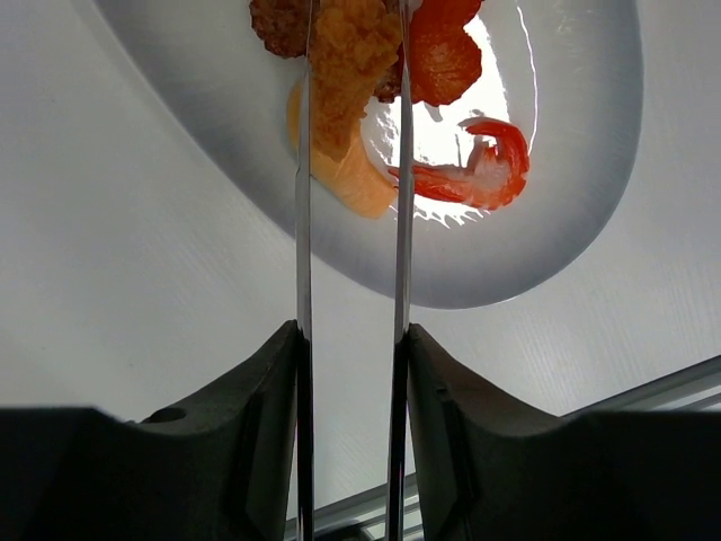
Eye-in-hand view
Guess how far point (288, 352) is from the lens.

113 millimetres

Point (69, 437) further away than point (236, 229)? (yes/no)

no

Between point (382, 280) and point (539, 169), how far is it?

105 millimetres

If you measured from the camera, how much farther would point (382, 280) be than point (233, 20)?

43 millimetres

Please report the distance between the lens and point (203, 33).

202 millimetres

What's the range from the camera to point (539, 169)?

238 millimetres

Let me check the distance from point (236, 229) to point (69, 437).

234 millimetres

